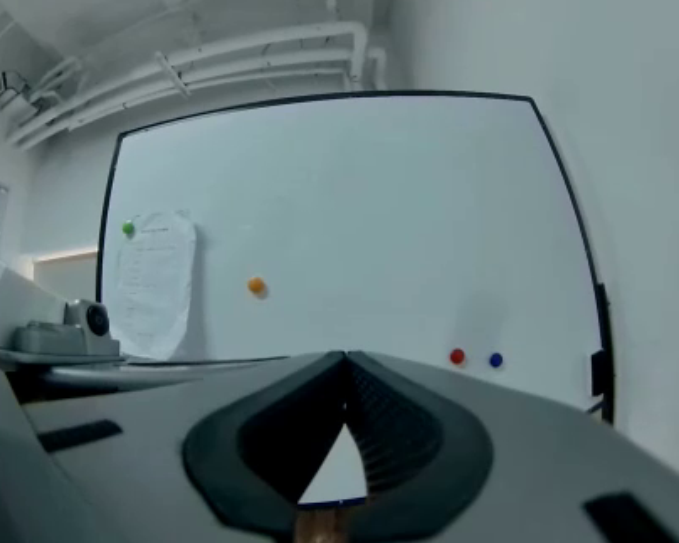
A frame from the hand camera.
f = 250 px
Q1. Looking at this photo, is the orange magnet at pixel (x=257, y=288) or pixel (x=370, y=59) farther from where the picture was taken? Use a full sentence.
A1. Out of the orange magnet at pixel (x=257, y=288) and pixel (x=370, y=59), the one further from the camera is pixel (x=370, y=59).

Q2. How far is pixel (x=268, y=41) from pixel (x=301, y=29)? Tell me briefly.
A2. The straight-line distance between pixel (x=268, y=41) and pixel (x=301, y=29) is 23 centimeters.

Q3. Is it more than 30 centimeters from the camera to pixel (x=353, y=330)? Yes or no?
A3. Yes

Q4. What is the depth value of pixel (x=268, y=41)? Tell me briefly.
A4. Pixel (x=268, y=41) lies at roughly 116 centimeters from the camera.

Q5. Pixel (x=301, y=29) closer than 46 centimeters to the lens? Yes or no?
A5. No

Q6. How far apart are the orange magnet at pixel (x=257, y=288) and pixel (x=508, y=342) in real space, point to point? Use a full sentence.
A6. The orange magnet at pixel (x=257, y=288) and pixel (x=508, y=342) sit about 51 centimeters from each other.

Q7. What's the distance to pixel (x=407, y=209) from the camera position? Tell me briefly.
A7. The z-distance from the camera to pixel (x=407, y=209) is 49 centimeters.

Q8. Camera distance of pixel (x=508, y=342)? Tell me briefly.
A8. Along the camera's viewing axis, pixel (x=508, y=342) is 47 centimeters out.

